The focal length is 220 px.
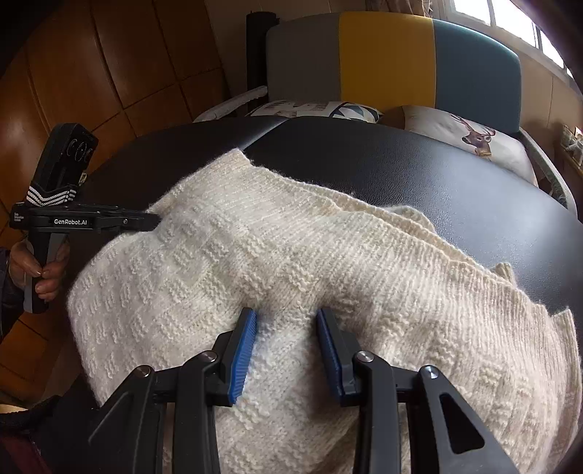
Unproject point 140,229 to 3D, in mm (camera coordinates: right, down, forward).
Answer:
(-148, -24, 191)

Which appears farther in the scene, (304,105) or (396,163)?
(304,105)

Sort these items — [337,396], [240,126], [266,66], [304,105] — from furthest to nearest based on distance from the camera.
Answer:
[266,66] → [304,105] → [240,126] → [337,396]

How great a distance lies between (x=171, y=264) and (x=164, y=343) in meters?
0.060

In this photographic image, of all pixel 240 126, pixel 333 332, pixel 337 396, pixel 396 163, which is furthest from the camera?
pixel 240 126

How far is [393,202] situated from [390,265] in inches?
4.71

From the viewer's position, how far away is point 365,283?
11.4 cm

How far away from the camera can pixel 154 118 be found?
2.938 ft

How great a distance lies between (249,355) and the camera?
9.7 cm

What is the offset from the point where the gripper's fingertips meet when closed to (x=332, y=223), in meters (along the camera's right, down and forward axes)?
(0.031, -0.058, 0.026)

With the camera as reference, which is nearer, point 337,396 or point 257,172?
point 337,396

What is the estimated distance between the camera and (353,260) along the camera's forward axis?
12.6cm

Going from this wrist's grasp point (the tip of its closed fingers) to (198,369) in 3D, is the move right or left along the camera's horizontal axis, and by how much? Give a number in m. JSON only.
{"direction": "left", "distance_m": 0.033}

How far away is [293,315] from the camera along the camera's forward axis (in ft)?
0.374

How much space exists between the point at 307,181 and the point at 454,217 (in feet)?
0.563

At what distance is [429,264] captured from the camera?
115 millimetres

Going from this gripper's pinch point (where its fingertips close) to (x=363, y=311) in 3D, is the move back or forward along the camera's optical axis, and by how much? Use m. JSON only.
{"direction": "back", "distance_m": 0.024}

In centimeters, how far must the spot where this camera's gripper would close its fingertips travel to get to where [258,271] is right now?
3.2

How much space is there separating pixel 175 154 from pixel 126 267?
1.222 feet

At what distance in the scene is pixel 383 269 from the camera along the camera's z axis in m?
0.117

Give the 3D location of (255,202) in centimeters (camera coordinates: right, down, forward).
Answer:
(-2.7, -4.3, 18.7)

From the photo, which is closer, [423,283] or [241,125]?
[423,283]

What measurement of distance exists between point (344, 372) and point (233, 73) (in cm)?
166.1

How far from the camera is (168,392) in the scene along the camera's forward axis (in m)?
0.061

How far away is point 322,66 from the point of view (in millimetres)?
674

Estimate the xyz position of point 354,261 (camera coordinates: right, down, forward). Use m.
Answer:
(0.039, 0.005, 0.125)

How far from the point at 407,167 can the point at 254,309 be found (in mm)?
259
